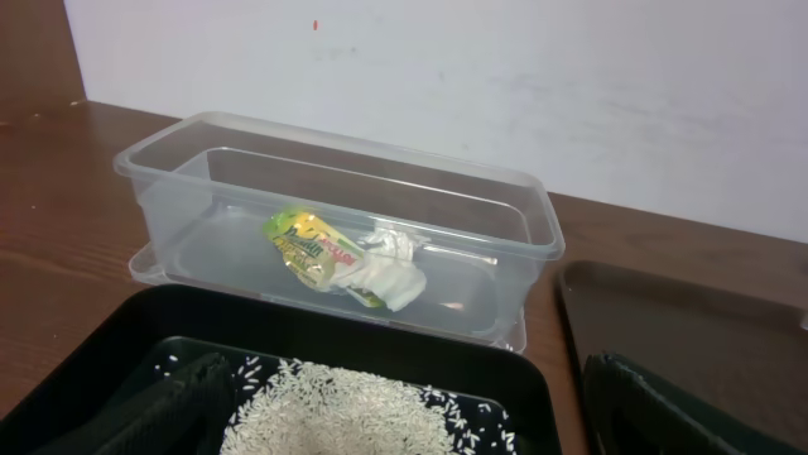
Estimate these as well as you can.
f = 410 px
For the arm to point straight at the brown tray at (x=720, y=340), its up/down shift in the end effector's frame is 0.191 meters down.
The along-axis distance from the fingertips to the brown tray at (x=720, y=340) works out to 0.226 meters.
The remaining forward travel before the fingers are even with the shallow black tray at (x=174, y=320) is 0.153 meters.
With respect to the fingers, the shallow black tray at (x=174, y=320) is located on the left.
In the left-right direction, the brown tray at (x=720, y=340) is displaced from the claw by 0.294 meters right.
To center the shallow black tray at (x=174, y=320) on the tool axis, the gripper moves 0.160 meters left and 0.109 meters down.
